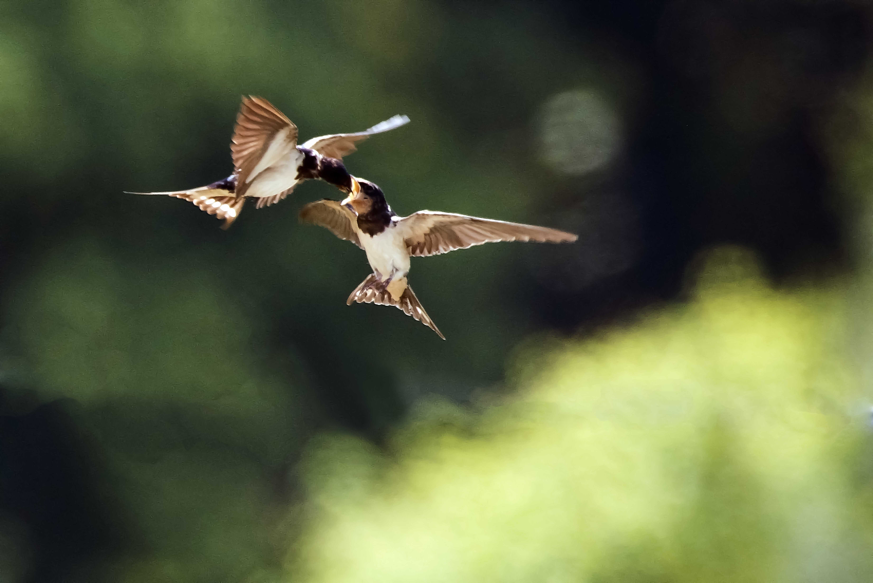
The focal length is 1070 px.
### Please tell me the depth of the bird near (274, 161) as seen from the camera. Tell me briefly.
The depth is 76.9 cm.

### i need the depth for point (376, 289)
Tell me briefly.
That's 93.9 cm.

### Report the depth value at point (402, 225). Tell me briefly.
Looks like 89.4 cm.

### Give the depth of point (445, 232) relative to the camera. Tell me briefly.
Somewhere near 89.8 cm.

